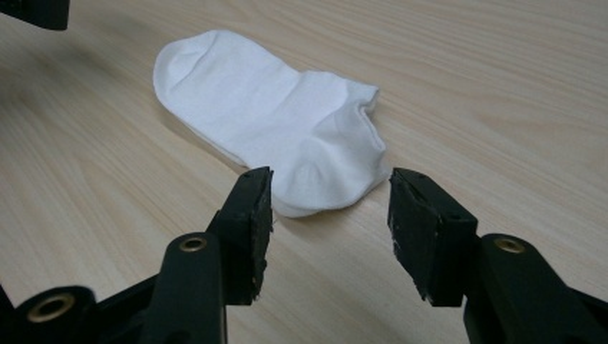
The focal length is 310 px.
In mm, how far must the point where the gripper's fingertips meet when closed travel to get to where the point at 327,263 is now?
55

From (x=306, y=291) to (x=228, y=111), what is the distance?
123 mm

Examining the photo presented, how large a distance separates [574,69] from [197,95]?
25.3 centimetres

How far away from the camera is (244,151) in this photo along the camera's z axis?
0.608ft

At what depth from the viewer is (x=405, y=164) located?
0.584 feet

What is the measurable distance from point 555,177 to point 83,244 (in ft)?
0.845

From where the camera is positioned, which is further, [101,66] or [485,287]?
[101,66]

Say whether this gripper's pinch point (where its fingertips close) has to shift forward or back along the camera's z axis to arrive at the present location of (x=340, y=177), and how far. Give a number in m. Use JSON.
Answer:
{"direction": "forward", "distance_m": 0.057}

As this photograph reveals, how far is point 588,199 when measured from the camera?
0.516 feet

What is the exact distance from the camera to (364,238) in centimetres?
15.7

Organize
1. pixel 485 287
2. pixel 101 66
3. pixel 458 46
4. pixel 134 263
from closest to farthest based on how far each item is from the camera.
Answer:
pixel 485 287 → pixel 134 263 → pixel 458 46 → pixel 101 66

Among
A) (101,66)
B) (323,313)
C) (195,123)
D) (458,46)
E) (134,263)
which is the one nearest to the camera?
(323,313)

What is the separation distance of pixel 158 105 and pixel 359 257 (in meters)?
0.174

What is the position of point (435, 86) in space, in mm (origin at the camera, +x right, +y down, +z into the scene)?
(89, -57, 209)

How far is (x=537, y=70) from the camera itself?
209 millimetres

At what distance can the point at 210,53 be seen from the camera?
229mm

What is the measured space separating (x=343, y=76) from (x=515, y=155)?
0.118 metres

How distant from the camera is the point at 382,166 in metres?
0.175

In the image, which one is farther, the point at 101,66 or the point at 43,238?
the point at 101,66

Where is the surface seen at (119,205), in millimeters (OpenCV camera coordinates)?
(-107, 20, 180)

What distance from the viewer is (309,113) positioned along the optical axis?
19.4cm

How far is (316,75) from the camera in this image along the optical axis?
0.669ft

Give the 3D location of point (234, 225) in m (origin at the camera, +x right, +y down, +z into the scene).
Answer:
(-0.015, 0.012, 0.070)

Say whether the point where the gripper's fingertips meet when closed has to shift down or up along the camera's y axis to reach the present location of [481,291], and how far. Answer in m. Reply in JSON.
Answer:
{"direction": "down", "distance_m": 0.018}

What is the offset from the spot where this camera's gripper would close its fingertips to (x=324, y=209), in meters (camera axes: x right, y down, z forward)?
(0.002, 0.014, 0.052)

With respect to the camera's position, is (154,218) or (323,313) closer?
(323,313)

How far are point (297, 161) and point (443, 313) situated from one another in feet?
0.334
